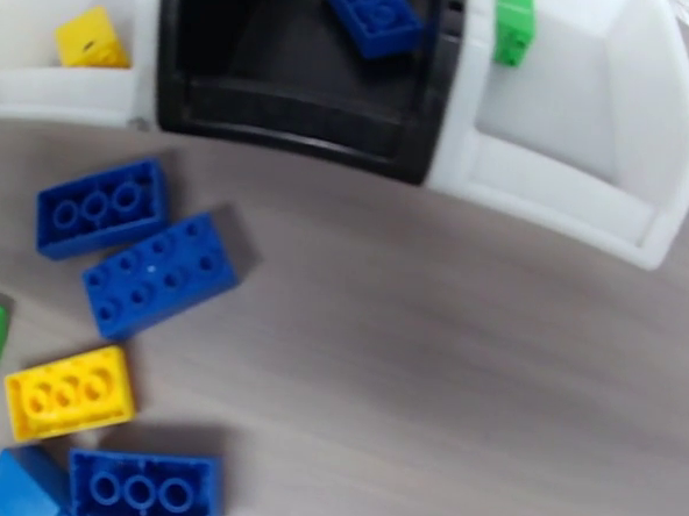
**Question:** Planning a pinch grasp on the studded blue lego at x=160, y=273: how wide is it? Roughly is fine.
**Answer:** around 3 centimeters

**Question:** depth of the green brick at x=515, y=21
Roughly is fine.
**Answer:** around 19 centimeters

